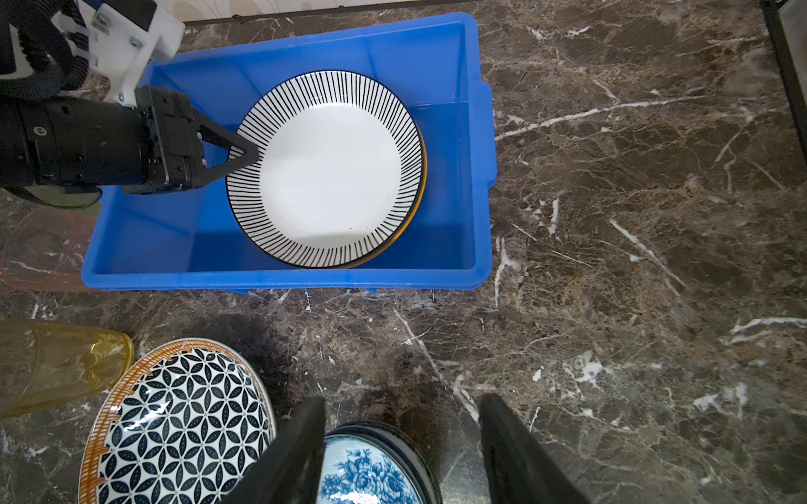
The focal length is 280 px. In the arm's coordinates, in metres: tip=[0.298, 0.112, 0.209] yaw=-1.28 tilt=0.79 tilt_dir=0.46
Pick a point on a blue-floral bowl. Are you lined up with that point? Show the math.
Blue-floral bowl: at (367, 476)
Where the gripper would land if lowered straight down: (434, 367)
Offset right in the image ≈ -0.055 m
Offset up in the image ≈ -0.074 m
Image right, in the arm's axes = (cos(yaw), sin(yaw)) = (cos(-1.28), sin(-1.28)) = (0.287, -0.958)
Image up, in the arm's axes = (-sin(yaw), cos(yaw)) = (0.958, 0.287)
Move = offset right · image right + offset up · image up = -0.055 · (0.287, -0.958) + (-0.074) · (0.958, 0.287) = (-0.087, 0.031) m
Target = tip + move = (0.298, 0.112) + (-0.087, 0.031) = (0.211, 0.143) m
Length of the move = √((-0.087)² + 0.031²) = 0.092 m
Lined up (within 0.02 m)? 0.092 ≥ 0.02, so no
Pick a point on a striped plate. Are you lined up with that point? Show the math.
Striped plate: at (332, 170)
Where the gripper would land if lowered straight down: (434, 367)
Offset right in the image ≈ -0.108 m
Offset up in the image ≈ 0.199 m
Image right, in the arm's axes = (cos(yaw), sin(yaw)) = (cos(-1.28), sin(-1.28)) = (0.287, -0.958)
Image up, in the arm's axes = (-sin(yaw), cos(yaw)) = (0.958, 0.287)
Move = offset right · image right + offset up · image up = -0.108 · (0.287, -0.958) + 0.199 · (0.958, 0.287) = (0.160, 0.161) m
Target = tip + move = (0.298, 0.112) + (0.160, 0.161) = (0.458, 0.273) m
Length of the move = √(0.160² + 0.161²) = 0.227 m
Lined up (within 0.02 m)? 0.227 ≥ 0.02, so no
